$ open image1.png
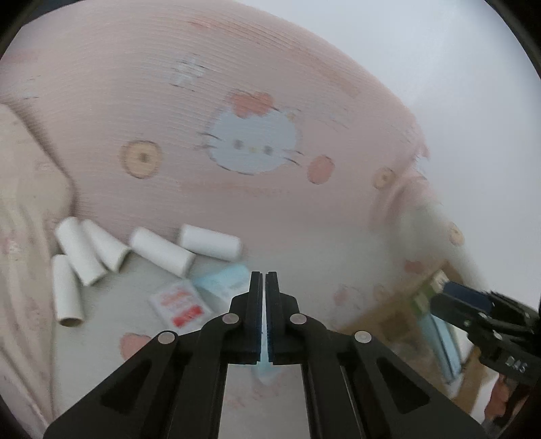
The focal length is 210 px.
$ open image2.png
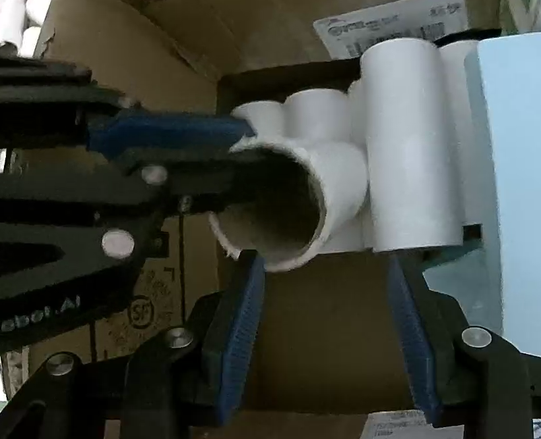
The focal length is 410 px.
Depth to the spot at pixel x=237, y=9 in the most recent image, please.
I'd say 17.9 cm.

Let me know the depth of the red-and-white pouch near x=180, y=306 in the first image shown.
26.9 cm.

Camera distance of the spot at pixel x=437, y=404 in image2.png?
Estimated at 7.0 cm.

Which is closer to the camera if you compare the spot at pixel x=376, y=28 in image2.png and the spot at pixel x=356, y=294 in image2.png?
The spot at pixel x=376, y=28 in image2.png.

